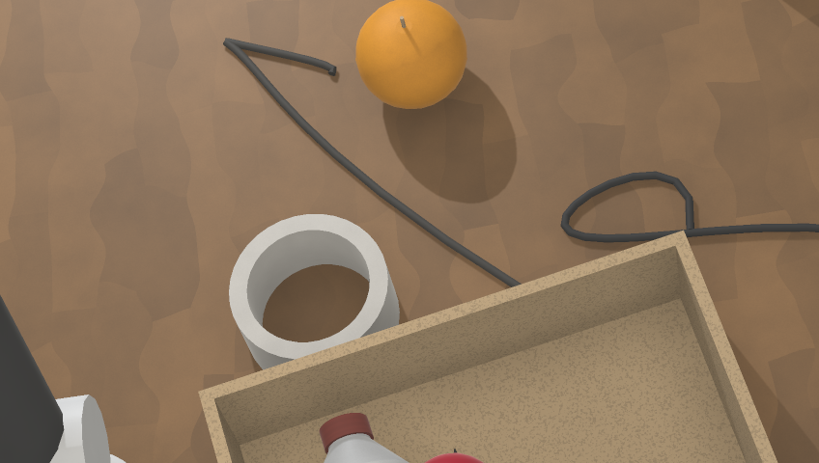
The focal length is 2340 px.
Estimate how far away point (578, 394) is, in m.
1.42
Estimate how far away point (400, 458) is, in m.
1.36
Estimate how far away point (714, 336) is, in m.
1.34
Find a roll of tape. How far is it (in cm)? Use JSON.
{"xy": [295, 255], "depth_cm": 146.7}
